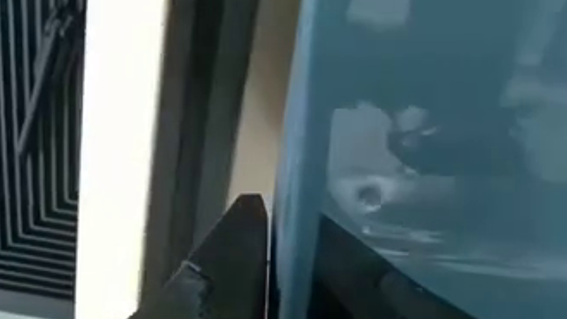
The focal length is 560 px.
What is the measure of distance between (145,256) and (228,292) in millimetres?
87

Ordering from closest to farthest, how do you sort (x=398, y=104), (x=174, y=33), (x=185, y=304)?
1. (x=185, y=304)
2. (x=174, y=33)
3. (x=398, y=104)

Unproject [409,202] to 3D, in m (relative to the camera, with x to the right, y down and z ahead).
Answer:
(0.033, 0.011, 0.154)

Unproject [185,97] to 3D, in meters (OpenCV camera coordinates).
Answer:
(-0.024, -0.015, 0.134)

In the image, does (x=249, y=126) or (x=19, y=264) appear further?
(x=19, y=264)

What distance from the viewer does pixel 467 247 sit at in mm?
160

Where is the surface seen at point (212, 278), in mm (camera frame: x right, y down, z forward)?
(-9, 15, 71)

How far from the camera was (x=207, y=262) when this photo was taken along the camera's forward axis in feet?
0.248

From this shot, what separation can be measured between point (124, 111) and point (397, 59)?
6.8 cm

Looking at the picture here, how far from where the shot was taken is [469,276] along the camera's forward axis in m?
0.161

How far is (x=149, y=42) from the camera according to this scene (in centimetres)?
12.3

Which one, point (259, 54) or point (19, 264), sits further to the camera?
point (19, 264)

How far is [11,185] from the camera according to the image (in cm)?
51.3

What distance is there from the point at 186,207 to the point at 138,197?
0.049ft

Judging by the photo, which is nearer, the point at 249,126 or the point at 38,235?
the point at 249,126

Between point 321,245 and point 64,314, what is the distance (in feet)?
1.855

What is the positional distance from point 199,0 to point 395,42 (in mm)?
49

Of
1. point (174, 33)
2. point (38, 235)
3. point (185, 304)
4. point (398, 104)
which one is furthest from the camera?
point (38, 235)

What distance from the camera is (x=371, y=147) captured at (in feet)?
0.484

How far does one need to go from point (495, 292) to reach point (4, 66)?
43.5 centimetres

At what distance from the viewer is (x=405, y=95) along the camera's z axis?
0.144 meters

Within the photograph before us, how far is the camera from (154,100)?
0.421ft

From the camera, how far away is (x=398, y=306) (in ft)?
0.219
